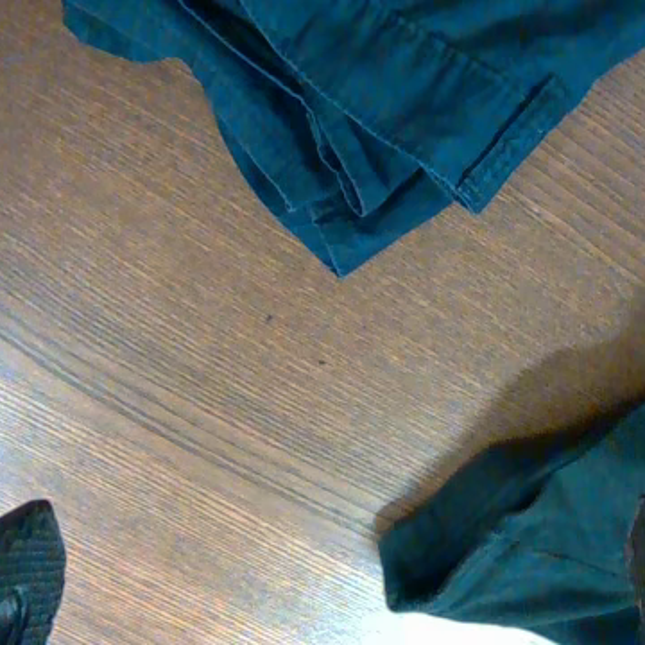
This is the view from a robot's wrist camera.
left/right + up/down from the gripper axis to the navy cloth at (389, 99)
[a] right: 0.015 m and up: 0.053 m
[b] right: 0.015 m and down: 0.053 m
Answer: [a]
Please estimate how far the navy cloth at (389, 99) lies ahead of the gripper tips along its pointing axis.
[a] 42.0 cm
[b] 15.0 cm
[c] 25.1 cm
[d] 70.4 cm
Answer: [b]
